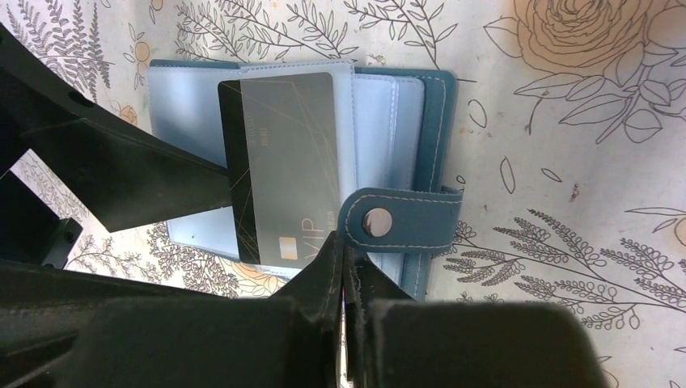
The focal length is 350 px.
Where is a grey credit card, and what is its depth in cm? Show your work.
Pixel: (277, 108)
Endpoints: (274, 76), (291, 266)
Size in the image = √((291 − 274)² + (266 − 76)²) = 191 px
True size ≈ 8.5 cm
Depth = focal length × true size / size in the image = 350 × 8.5 / 191 = 15.6 cm
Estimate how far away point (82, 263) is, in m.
0.28
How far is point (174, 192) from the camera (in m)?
0.17
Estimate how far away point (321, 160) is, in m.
0.14
